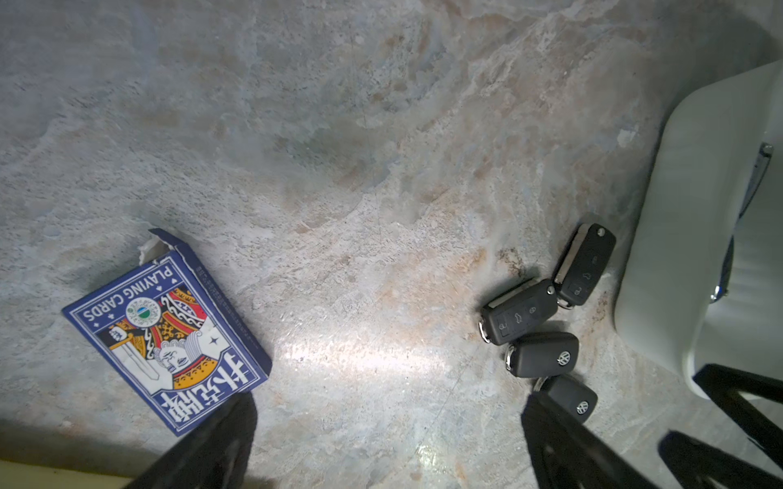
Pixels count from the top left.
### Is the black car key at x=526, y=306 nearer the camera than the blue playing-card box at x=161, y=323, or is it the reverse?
blue playing-card box

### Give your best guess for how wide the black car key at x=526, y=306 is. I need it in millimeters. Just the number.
33

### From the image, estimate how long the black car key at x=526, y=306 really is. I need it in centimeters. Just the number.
6.6

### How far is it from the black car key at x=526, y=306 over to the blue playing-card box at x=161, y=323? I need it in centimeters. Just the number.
23.6

